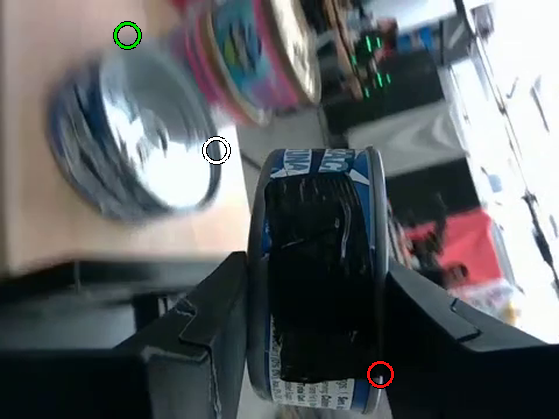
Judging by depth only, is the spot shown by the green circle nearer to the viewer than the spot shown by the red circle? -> No
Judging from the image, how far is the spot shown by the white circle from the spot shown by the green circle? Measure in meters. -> Approximately 0.086 m
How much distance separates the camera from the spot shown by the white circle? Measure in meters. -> Approximately 0.216 m
